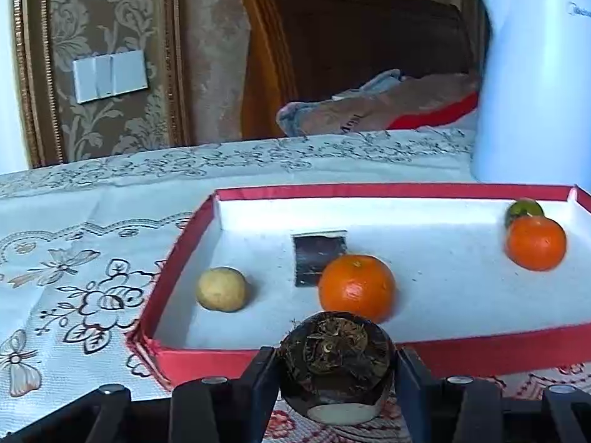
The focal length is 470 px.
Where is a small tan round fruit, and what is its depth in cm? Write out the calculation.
Location: (221, 288)
Opposite edges: (197, 289), (247, 289)
Size in the image = 247 − 197 = 50 px
True size ≈ 2.9 cm
Depth = focal length × true size / size in the image = 470 × 2.9 / 50 = 27.3 cm
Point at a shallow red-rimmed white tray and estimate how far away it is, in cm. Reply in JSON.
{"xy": [474, 313], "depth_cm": 26.8}
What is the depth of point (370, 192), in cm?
36.9
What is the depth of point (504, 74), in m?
0.429
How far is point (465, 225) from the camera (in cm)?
37.3
